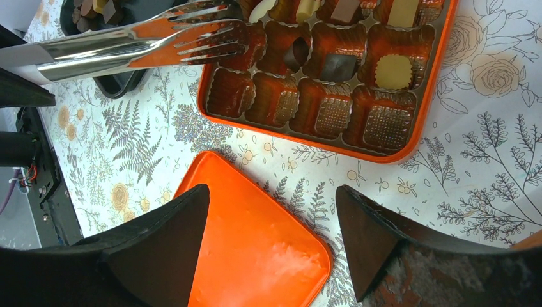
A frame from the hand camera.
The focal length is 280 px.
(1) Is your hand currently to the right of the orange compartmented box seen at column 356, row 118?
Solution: no
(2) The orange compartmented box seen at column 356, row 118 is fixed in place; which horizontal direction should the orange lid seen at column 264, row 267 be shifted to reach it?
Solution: right
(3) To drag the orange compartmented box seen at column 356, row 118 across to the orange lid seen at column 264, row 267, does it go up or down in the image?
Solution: down
